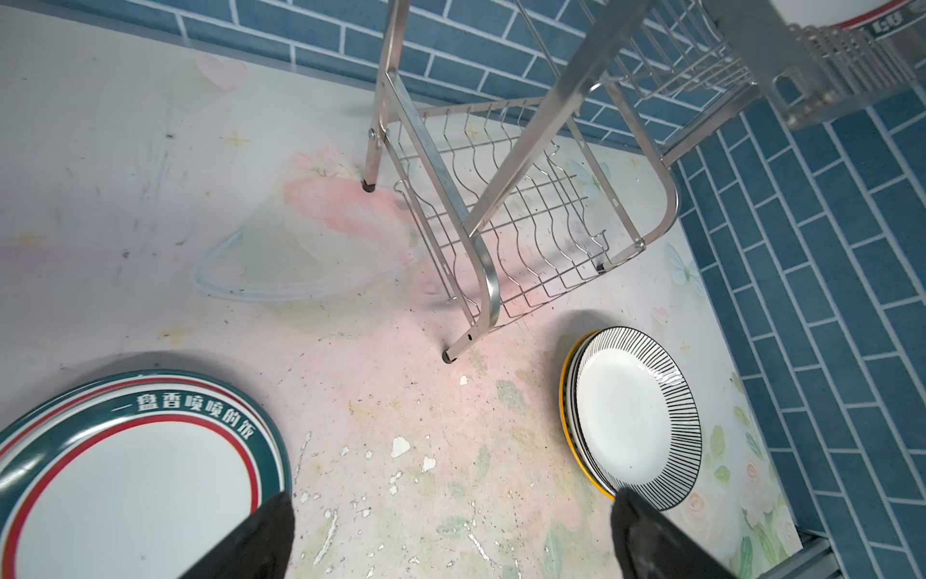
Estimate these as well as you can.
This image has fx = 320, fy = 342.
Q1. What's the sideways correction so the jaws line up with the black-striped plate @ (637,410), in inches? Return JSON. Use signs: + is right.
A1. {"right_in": 9.7}

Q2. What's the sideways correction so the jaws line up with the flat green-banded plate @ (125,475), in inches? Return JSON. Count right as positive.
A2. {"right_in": -9.8}

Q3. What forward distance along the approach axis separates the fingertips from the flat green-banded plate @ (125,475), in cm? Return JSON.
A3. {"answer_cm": 10.4}

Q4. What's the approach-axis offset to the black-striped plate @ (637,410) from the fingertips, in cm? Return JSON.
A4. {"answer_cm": 26.7}

